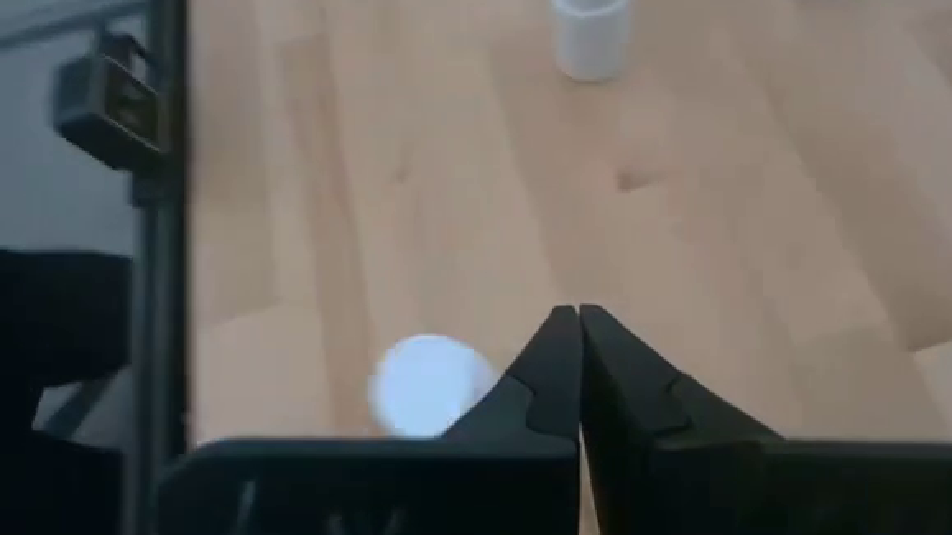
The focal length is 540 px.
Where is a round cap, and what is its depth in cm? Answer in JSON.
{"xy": [433, 376], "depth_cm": 18.2}
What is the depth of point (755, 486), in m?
0.039
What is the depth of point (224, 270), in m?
0.285
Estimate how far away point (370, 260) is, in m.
0.278
